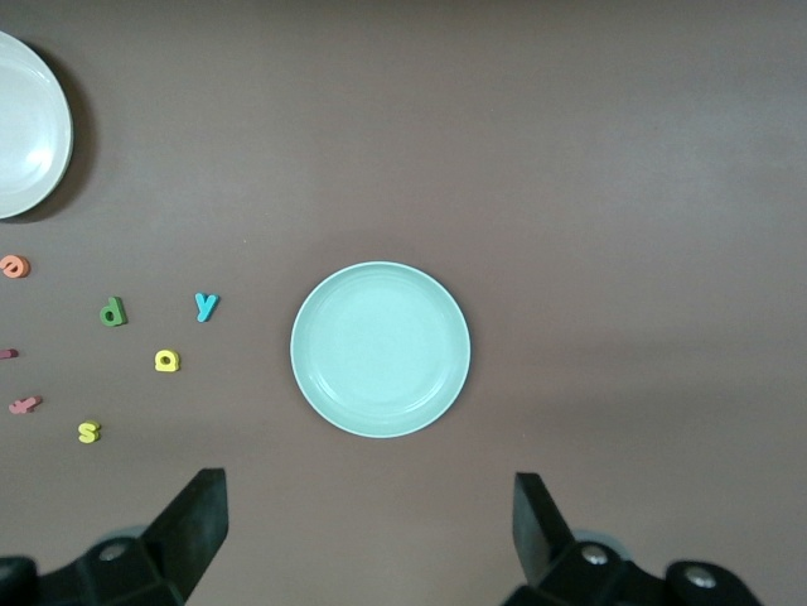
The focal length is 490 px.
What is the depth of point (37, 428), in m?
0.583
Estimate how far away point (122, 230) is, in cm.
55.2
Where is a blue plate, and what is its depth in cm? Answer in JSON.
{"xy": [380, 335], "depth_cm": 55.8}
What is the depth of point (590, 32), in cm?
51.9
